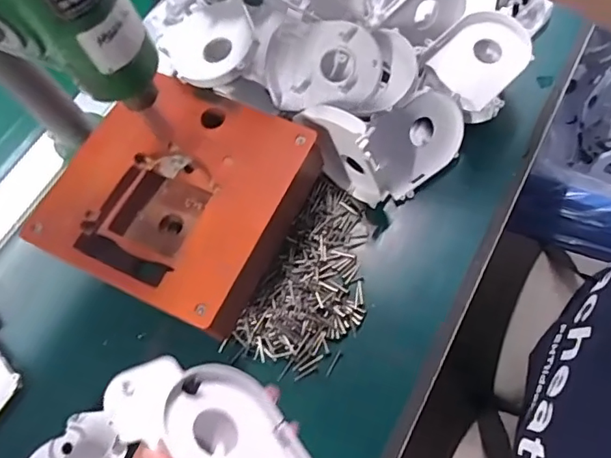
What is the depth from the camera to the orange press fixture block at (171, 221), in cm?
37.4
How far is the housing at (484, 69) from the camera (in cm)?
42.1
